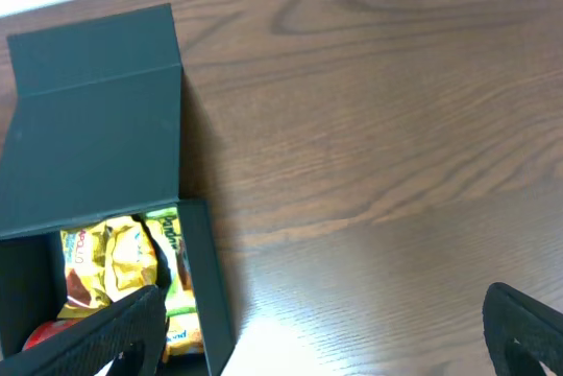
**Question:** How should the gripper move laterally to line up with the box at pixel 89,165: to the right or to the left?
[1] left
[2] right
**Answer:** [1] left

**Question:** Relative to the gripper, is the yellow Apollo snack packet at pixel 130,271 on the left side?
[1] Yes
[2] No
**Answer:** [1] Yes

